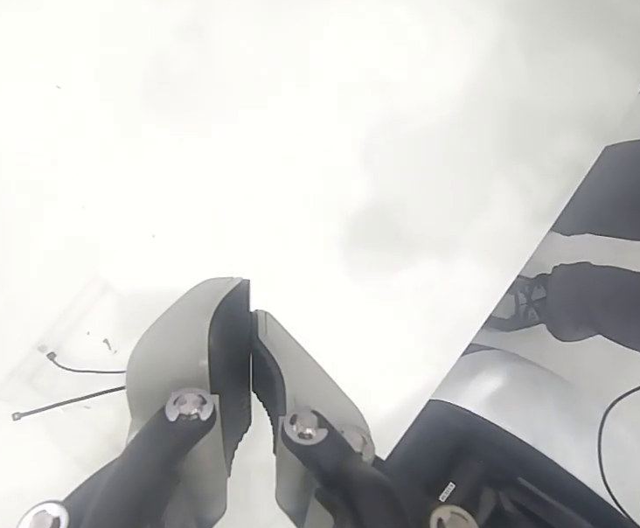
Find the distance between the shallow curve located at (103, 371) and the camera.
Roughly 25.0cm.
What's the range from the camera to pixel (63, 117)?
Roughly 25.5cm.
Is it more than 10cm from the camera to pixel (194, 463)?
No.
Distance of pixel (332, 185) from the lens?
Roughly 30.6cm.
Estimate the real-world distance between the shallow curve located at (103, 371) and pixel (194, 463).
Roughly 21.2cm.
Where along the depth axis is pixel (412, 3), counting from the camera?
Roughly 33.3cm.
Tell me how far it is between pixel (332, 185) and pixel (412, 3).
Roughly 14.7cm.
how far is it pixel (480, 246) to pixel (92, 232)
Roughly 28.0cm.
